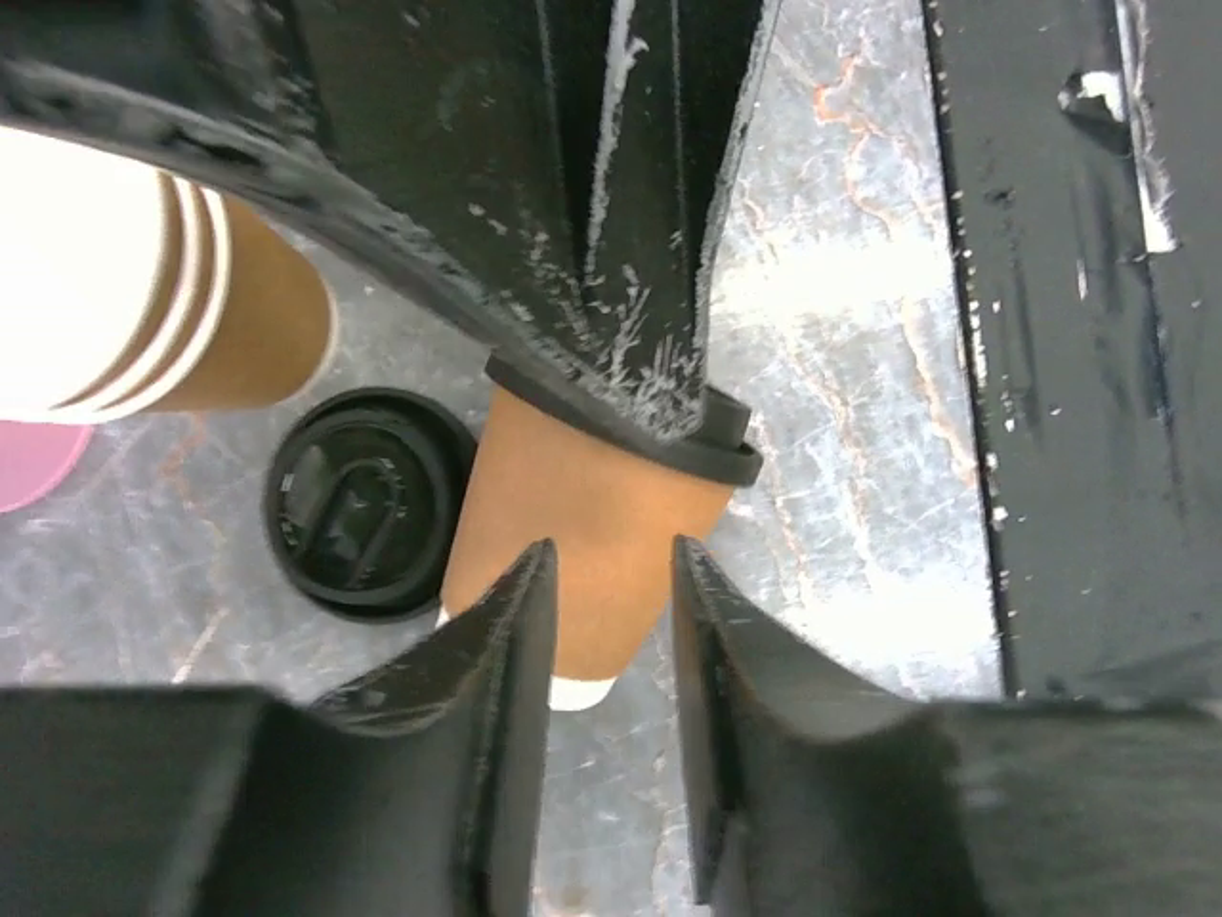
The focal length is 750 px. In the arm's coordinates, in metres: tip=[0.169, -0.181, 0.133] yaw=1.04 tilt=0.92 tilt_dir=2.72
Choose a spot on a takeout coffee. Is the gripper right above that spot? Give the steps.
Takeout coffee: pixel (596, 518)
Where the gripper would land: (643, 538)
Offset right in the picture ≈ -0.012 m
Offset up in the picture ≈ 0.005 m
Picture right, in the arm's axes = (cos(yaw), sin(yaw)) = (cos(1.04), sin(1.04)) = (0.506, 0.862)
Picture up, in the arm's axes = (-sin(yaw), cos(yaw)) = (-0.862, 0.506)
Move = offset right × picture right + offset up × picture up = -0.012 × (0.506, 0.862) + 0.005 × (-0.862, 0.506) = (-0.010, -0.008) m
Target = tip + move = (0.169, -0.181) + (-0.010, -0.008) = (0.159, -0.189) m
Distance to move = √((-0.010)² + (-0.008)²) = 0.013 m
Lined up (within 0.02 m)? 0.013 < 0.02, so yes
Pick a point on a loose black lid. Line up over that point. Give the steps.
Loose black lid: pixel (367, 501)
Where the gripper would land: (643, 538)
Offset right in the picture ≈ -0.107 m
Offset up in the picture ≈ 0.009 m
Picture right, in the arm's axes = (cos(yaw), sin(yaw)) = (cos(1.04), sin(1.04)) = (0.506, 0.862)
Picture up, in the arm's axes = (-sin(yaw), cos(yaw)) = (-0.862, 0.506)
Move = offset right × picture right + offset up × picture up = -0.107 × (0.506, 0.862) + 0.009 × (-0.862, 0.506) = (-0.062, -0.088) m
Target = tip + move = (0.169, -0.181) + (-0.062, -0.088) = (0.107, -0.269) m
Distance to move = √((-0.062)² + (-0.088)²) = 0.108 m
Already lined up (within 0.02 m)? 0.108 ≥ 0.02, so no
